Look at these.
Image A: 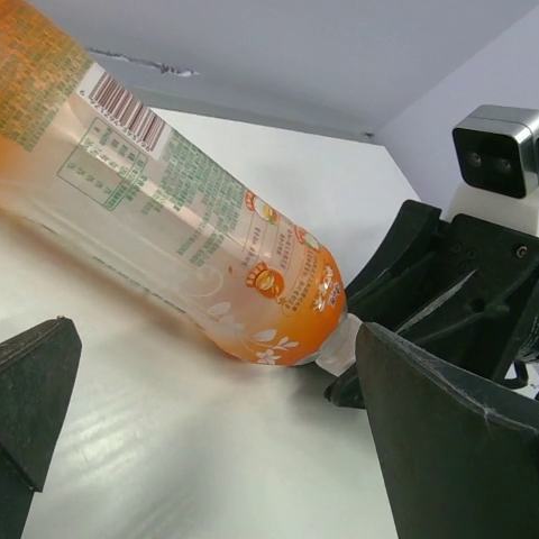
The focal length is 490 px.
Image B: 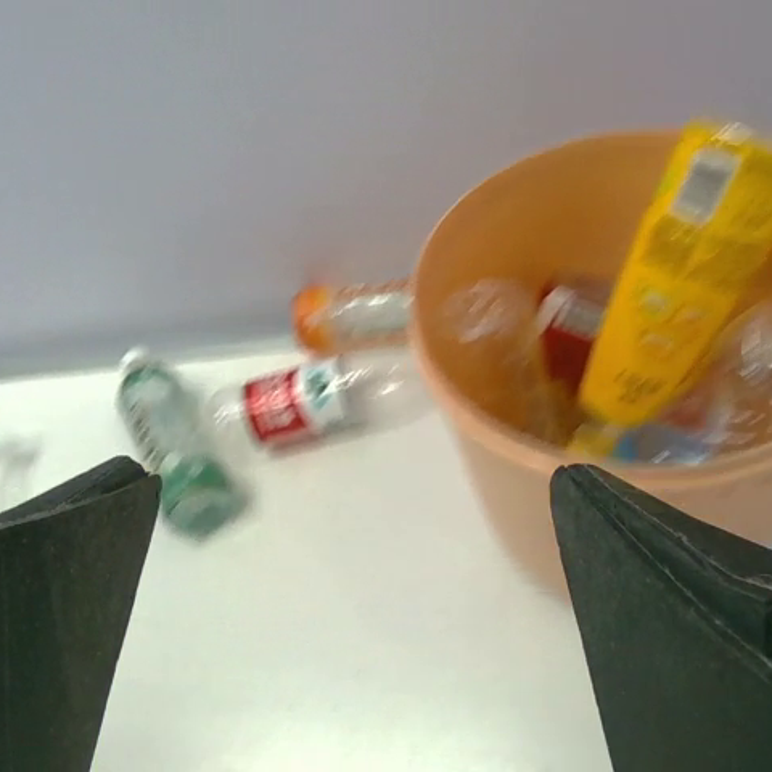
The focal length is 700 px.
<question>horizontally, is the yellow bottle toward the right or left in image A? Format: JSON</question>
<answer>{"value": "left"}</answer>
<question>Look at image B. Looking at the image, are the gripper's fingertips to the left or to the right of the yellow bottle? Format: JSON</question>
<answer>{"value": "left"}</answer>
